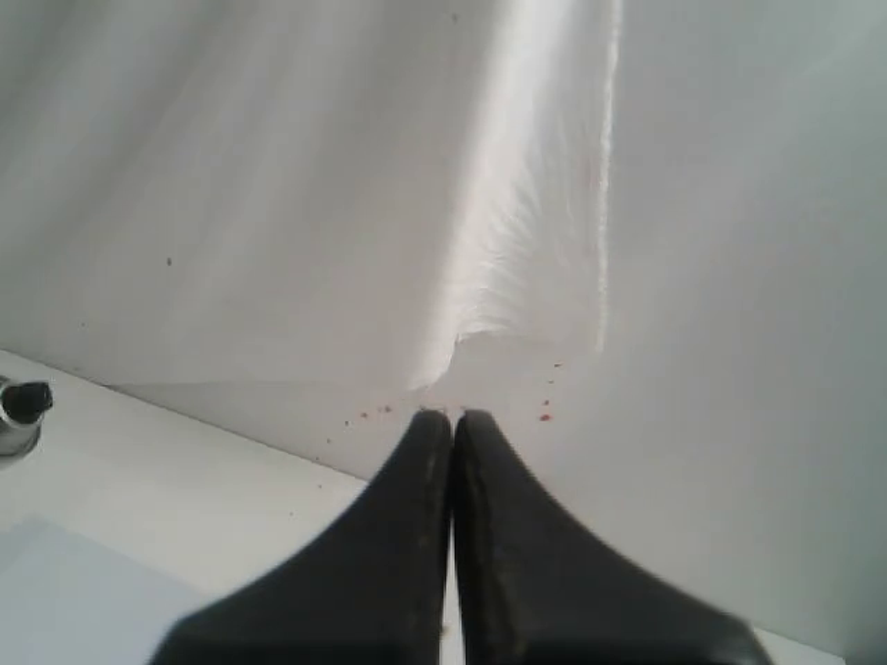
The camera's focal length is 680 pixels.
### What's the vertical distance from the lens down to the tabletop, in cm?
The camera is at 46.6 cm.

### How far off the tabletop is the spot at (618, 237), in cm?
Its height is 34.1 cm.

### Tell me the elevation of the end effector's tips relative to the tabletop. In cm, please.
The drop is 39.2 cm.

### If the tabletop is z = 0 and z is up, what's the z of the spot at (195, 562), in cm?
It's 0.0 cm up.

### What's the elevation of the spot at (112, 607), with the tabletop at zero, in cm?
It's 0.0 cm up.

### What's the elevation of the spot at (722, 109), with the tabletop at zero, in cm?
It's 45.8 cm up.

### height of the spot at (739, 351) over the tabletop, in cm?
It's 27.3 cm up.

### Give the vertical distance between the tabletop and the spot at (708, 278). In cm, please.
It's 32.7 cm up.

